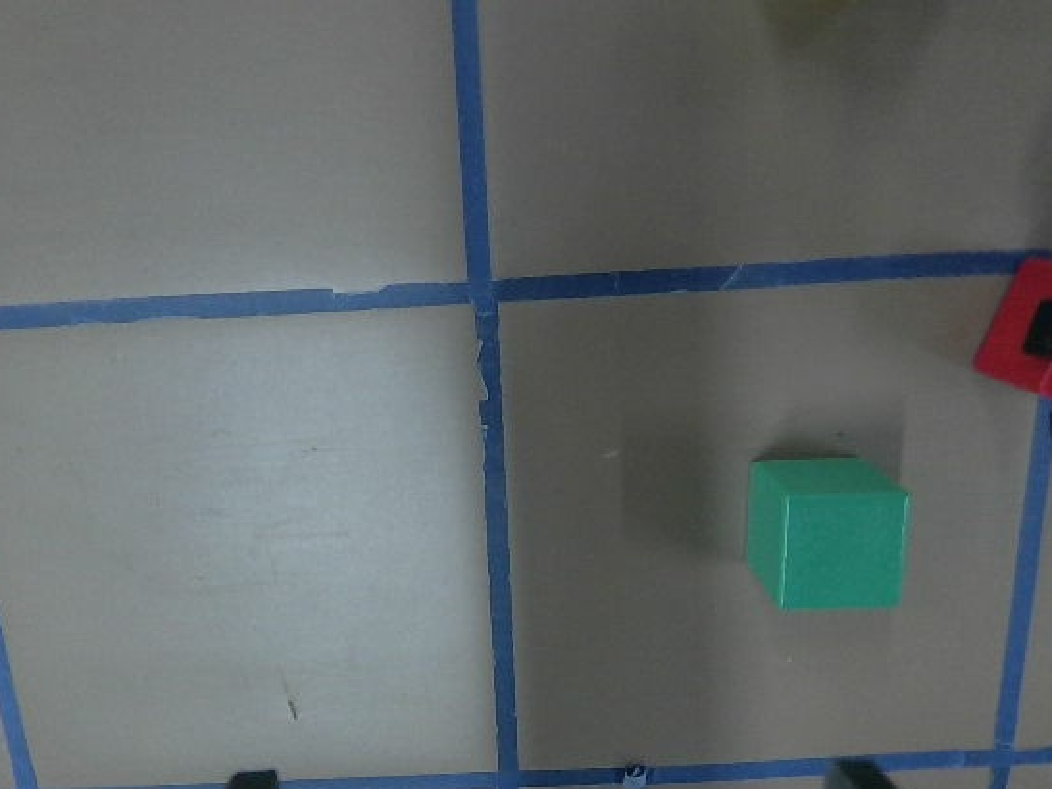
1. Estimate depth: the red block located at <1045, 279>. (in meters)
0.347 meters.
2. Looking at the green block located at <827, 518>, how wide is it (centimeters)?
6.3 centimeters.
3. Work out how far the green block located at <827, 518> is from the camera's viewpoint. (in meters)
0.347 meters.
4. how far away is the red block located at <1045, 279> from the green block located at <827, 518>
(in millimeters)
126 millimeters.
